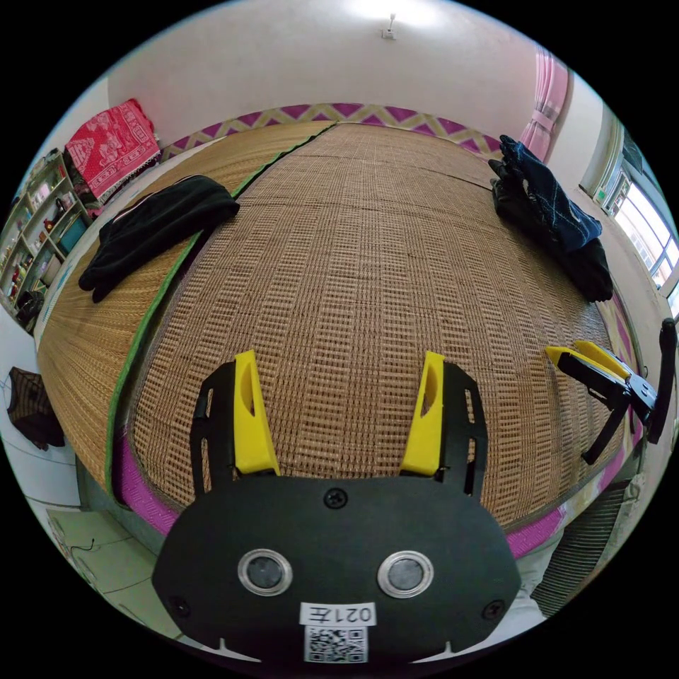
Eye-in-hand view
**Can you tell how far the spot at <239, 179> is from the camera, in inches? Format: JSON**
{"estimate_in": 13.5}

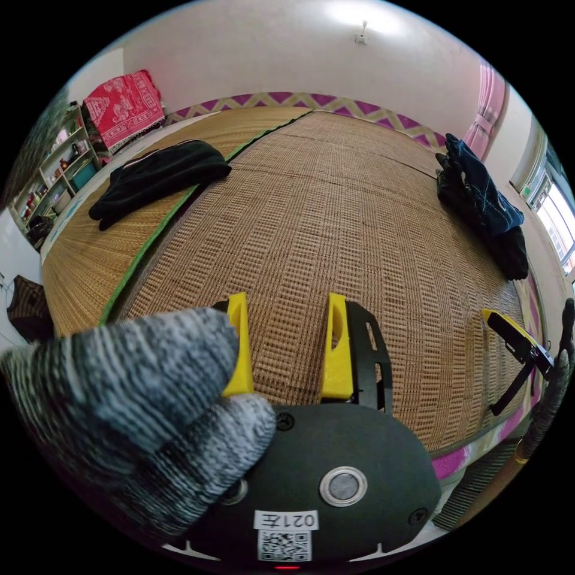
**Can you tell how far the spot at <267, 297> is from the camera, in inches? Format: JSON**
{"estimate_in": 7.6}

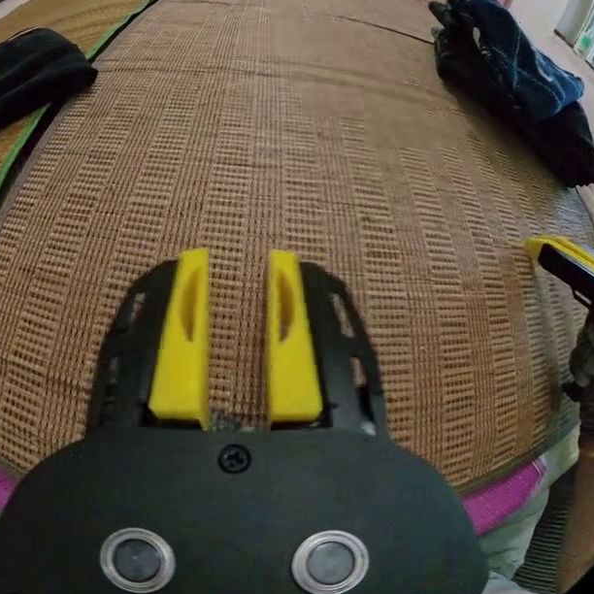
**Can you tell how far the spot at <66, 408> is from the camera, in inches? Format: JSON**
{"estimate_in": 5.3}

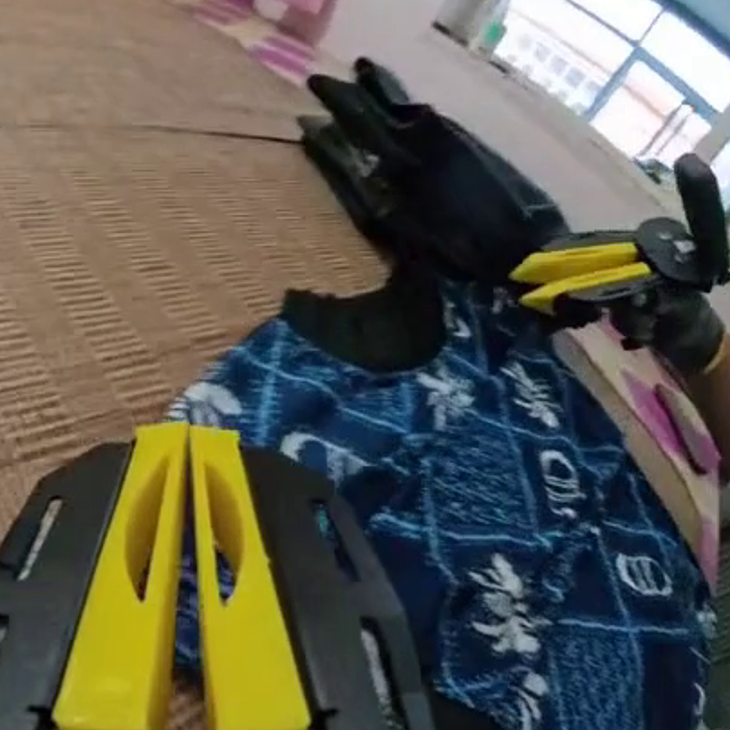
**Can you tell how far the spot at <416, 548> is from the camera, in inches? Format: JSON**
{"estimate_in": 12.1}

